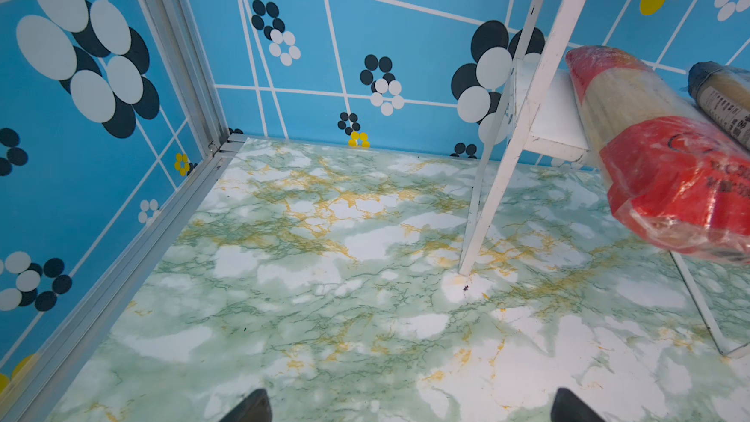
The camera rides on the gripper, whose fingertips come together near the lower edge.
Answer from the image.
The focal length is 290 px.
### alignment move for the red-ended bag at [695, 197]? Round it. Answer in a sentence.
The planar move that aligns the end effector with the red-ended bag is 0.14 metres to the right and 0.04 metres up.

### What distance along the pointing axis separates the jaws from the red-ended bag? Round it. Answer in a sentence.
The along-axis distance from the fingertips to the red-ended bag works out to 0.07 metres.

